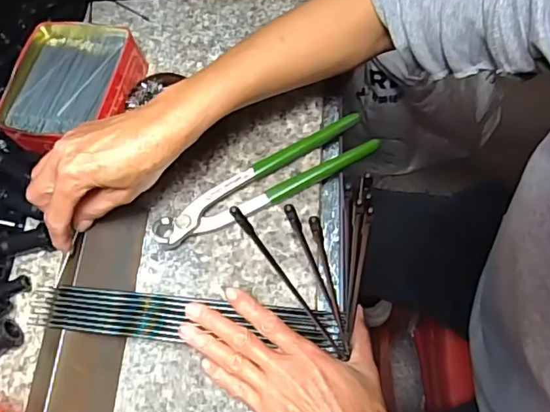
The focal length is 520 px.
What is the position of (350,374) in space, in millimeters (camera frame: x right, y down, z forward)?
(52, 115, 362)

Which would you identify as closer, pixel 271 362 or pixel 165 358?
pixel 271 362

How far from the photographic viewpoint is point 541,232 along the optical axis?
0.956 ft

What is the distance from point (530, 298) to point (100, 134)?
0.296 metres

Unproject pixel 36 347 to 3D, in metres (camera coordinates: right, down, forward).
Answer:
(-0.189, 0.112, 0.417)

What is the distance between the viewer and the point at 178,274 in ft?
1.403

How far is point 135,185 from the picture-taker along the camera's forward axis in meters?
0.375

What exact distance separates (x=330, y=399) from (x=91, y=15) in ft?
1.512

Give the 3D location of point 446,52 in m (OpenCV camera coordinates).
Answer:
(0.118, -0.106, 0.355)

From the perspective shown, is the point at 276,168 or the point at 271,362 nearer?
the point at 271,362

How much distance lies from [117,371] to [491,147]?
3.456 feet

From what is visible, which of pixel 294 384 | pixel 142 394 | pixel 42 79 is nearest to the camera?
pixel 294 384

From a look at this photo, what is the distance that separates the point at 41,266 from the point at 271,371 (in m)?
0.220

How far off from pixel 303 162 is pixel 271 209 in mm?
50

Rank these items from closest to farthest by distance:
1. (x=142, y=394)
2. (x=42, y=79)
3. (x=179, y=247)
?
(x=142, y=394) → (x=179, y=247) → (x=42, y=79)

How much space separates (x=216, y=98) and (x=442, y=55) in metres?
0.162

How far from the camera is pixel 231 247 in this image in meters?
0.431

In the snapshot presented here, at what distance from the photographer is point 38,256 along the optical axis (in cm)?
44.7

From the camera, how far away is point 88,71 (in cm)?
49.0

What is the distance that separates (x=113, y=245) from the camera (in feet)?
1.398

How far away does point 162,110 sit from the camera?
1.208ft

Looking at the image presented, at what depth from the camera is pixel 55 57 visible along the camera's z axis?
503 millimetres

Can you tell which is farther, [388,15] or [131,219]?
[131,219]
